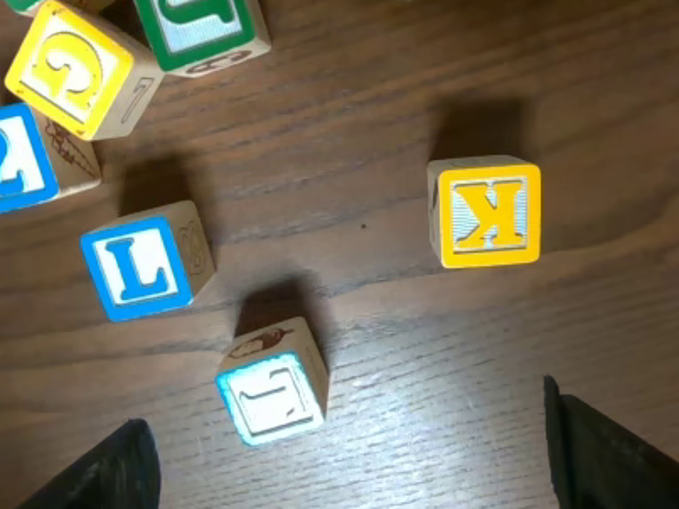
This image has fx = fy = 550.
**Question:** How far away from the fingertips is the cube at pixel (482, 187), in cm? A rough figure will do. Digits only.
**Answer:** 10

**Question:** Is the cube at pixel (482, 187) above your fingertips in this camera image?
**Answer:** yes

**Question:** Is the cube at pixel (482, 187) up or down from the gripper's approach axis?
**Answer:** up

